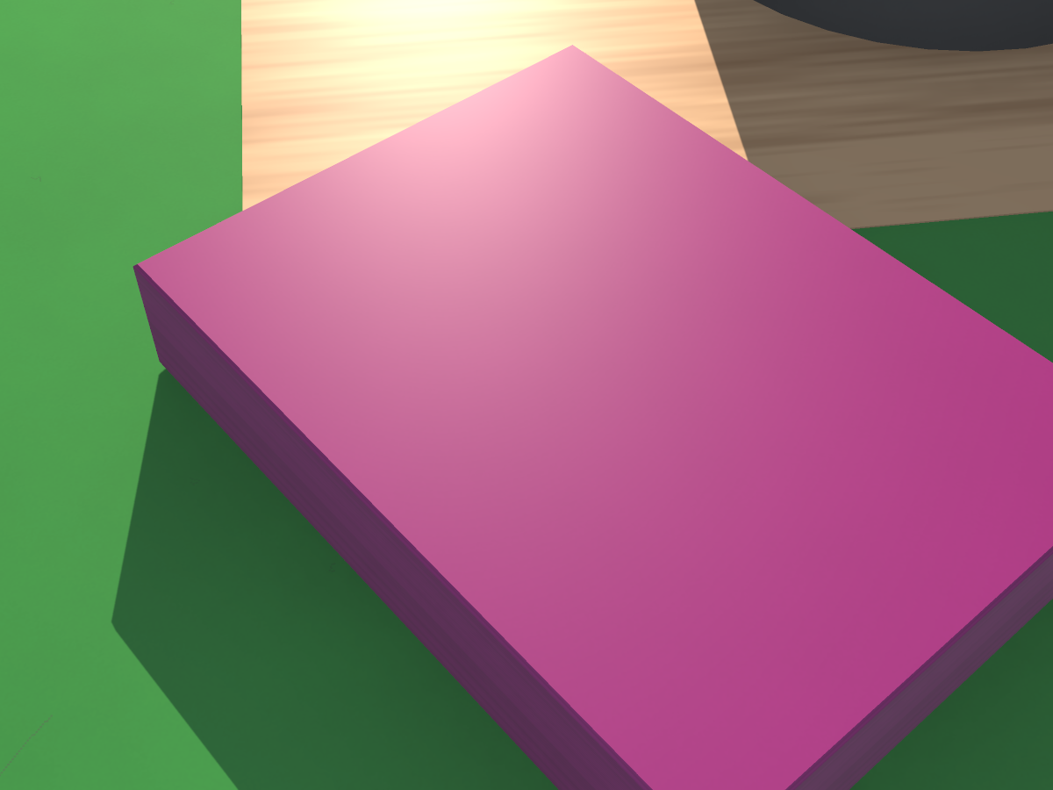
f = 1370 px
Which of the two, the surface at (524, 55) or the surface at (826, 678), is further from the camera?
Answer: the surface at (524, 55)
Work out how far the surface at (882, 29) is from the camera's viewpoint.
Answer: 0.390 metres
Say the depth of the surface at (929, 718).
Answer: 0.252 metres
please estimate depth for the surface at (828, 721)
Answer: 0.216 metres
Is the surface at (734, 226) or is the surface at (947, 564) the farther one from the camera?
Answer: the surface at (734, 226)
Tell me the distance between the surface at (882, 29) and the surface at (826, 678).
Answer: 0.232 metres
